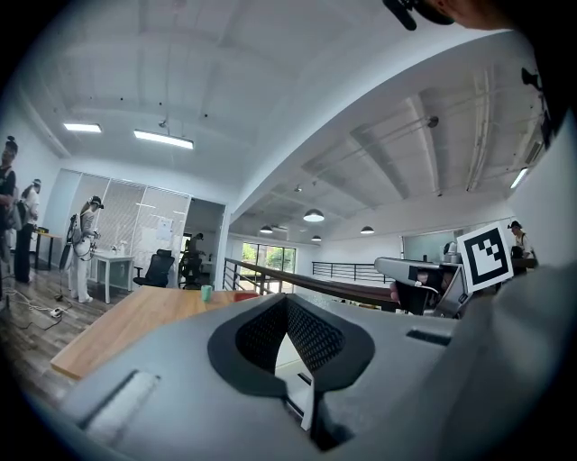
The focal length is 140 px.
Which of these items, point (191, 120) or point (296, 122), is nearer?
point (296, 122)

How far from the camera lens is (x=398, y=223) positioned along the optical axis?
5002mm

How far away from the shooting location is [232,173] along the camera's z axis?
345.9 cm

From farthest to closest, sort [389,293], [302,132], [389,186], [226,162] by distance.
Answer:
[389,186], [226,162], [302,132], [389,293]

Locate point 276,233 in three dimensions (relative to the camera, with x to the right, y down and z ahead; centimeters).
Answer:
(-55.7, 31.5, 728.7)

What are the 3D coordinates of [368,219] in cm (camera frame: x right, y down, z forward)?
(398.9, -42.1, 604.9)

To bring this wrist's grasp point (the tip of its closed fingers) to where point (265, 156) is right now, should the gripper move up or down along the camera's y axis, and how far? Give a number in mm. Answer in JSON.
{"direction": "up", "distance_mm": 1238}

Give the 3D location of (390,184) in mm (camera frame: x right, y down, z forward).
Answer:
(3583, -1509, 3884)

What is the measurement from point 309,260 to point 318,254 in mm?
749

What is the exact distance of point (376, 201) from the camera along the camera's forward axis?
16.587 ft

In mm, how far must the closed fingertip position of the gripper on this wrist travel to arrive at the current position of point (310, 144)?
1348

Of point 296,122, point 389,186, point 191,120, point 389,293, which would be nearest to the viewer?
point 389,293

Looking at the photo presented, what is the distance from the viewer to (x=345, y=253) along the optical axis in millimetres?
6693

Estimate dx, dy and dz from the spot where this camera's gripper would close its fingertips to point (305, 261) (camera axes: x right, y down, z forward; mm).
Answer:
(1129, 2024, 8031)

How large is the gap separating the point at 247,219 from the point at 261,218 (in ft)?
2.345

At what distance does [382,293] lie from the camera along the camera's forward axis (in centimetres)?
50.5

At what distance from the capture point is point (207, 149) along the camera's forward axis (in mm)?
2835

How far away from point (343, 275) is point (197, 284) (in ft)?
21.284

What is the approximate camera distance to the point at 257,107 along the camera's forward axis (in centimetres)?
204.0

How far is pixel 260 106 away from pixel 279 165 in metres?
1.695

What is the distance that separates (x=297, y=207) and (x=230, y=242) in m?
3.561

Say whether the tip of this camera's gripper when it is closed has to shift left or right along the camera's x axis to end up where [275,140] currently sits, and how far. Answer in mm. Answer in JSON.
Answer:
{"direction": "left", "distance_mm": 178}

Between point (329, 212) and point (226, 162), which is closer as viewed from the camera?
point (226, 162)

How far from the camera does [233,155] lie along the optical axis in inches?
124.19

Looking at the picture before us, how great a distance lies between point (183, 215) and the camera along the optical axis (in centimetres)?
267.4

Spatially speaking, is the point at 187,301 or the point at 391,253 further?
the point at 391,253

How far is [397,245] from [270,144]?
6.268m
